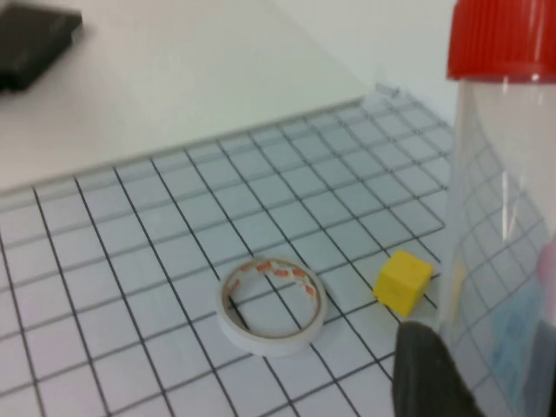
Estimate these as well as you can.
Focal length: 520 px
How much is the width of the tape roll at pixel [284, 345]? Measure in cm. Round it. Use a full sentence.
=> For the tape roll at pixel [284, 345], the width is 9 cm.
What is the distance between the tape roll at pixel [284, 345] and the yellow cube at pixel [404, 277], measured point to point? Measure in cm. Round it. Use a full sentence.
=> The yellow cube at pixel [404, 277] lies at a distance from the tape roll at pixel [284, 345] of about 12 cm.
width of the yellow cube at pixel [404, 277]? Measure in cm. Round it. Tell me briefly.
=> The yellow cube at pixel [404, 277] measures 4 cm across.
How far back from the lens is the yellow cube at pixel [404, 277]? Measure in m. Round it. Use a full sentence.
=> The camera sees the yellow cube at pixel [404, 277] at a depth of 0.44 m.
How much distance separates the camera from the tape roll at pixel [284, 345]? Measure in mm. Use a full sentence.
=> The z-distance from the camera to the tape roll at pixel [284, 345] is 405 mm.
